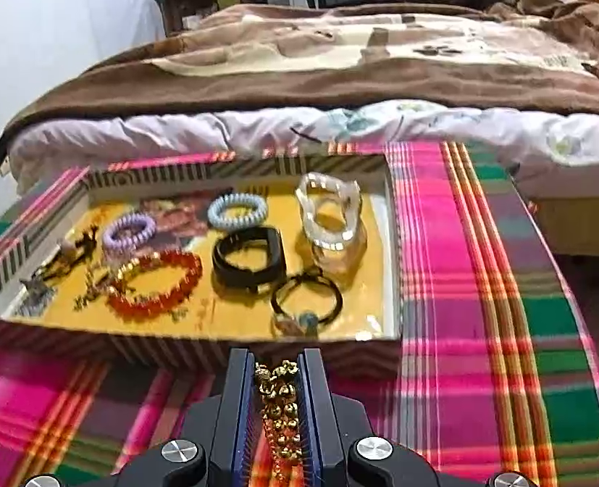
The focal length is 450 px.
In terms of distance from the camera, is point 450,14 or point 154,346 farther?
point 450,14

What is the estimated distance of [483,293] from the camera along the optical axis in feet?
0.954

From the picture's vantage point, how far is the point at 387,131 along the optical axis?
0.695 meters

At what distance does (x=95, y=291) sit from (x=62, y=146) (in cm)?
64.2

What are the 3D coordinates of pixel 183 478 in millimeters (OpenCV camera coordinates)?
(-19, 41, 67)

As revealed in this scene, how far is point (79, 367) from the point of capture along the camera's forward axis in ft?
0.888

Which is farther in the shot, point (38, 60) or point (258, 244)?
point (38, 60)

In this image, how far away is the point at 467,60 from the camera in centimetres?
101.5

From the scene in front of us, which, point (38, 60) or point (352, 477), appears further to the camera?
point (38, 60)

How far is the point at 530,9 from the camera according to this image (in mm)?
1609

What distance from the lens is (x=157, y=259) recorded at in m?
0.347

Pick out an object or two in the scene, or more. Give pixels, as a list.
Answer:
- brown blanket (383, 54)
- gold chain (283, 414)

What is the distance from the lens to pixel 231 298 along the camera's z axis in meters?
0.310

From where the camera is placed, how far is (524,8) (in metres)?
1.648

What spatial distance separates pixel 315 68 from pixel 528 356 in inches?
35.05

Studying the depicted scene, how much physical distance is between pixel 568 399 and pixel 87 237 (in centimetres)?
41.0

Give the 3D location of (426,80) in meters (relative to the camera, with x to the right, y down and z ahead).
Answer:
(0.269, -0.341, 0.868)

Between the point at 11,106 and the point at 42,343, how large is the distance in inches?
64.89
